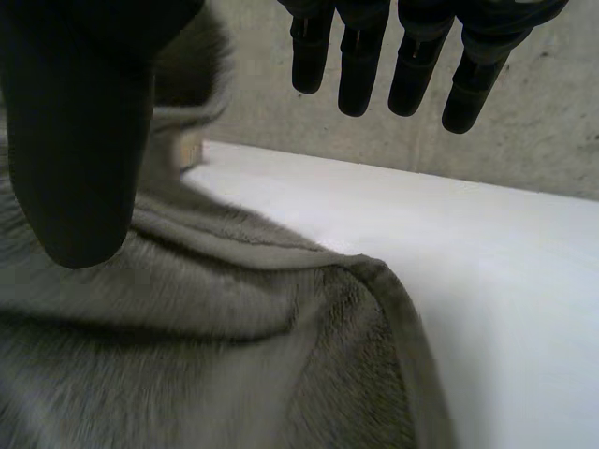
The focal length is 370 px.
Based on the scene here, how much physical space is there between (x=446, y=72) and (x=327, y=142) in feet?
0.709

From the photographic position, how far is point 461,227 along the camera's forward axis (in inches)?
14.18

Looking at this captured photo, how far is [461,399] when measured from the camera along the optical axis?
168 millimetres

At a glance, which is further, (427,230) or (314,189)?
(314,189)

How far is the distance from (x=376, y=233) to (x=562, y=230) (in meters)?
0.189

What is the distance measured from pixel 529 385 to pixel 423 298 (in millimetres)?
78

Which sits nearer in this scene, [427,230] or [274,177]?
[427,230]

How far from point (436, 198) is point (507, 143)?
0.155 metres

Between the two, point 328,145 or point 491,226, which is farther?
point 328,145

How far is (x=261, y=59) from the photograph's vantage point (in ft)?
2.130

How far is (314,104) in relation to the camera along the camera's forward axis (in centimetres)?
62.6

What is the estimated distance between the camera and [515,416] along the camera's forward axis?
0.528 ft

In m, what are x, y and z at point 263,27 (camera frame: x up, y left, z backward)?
(0.332, 0.056, -0.627)

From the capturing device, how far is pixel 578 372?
7.28 inches

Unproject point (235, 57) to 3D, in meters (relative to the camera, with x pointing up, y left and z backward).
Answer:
(0.302, 0.112, -0.676)

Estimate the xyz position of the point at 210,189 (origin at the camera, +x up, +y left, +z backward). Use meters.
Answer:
(0.040, 0.106, -0.457)

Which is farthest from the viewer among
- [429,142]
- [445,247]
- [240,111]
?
[240,111]

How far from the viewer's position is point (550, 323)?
0.222m

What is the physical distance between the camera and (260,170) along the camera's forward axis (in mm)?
536

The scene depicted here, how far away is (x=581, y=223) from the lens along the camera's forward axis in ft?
1.251

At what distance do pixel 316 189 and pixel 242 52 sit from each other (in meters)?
0.355

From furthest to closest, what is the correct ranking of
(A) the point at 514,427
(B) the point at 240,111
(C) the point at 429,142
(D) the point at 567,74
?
(B) the point at 240,111 > (C) the point at 429,142 > (D) the point at 567,74 > (A) the point at 514,427

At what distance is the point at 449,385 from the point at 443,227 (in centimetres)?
21.0
